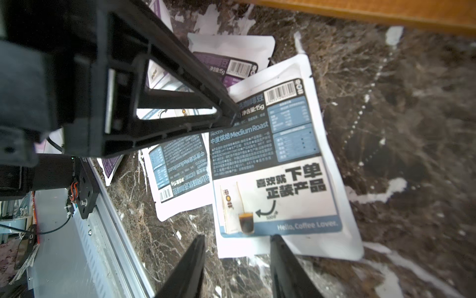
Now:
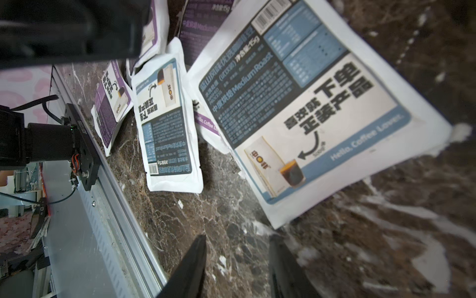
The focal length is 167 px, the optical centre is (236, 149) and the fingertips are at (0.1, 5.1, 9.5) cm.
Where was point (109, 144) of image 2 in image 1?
[111, 173]
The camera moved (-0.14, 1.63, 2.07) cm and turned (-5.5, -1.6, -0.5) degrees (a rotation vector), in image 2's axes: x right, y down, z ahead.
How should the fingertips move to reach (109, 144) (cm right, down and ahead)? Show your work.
Same point in image 1: (111, 173)
Lens distortion: small, but non-square pixels can throw off triangulation
Estimated depth ≈ 23.8 cm
Right of the camera = (x - centre x) * depth / focal length = (109 - 236) * 23.8 / 167 = -18.1 cm
Down from the camera = (y - centre y) * depth / focal length = (144 - 149) * 23.8 / 167 = -0.7 cm
Offset = (right, down, depth) - fingertips = (-18.1, -0.7, 23.8) - (0.1, 5.1, 9.5) = (-18.2, -5.8, 14.3) cm
Between the fingers? no
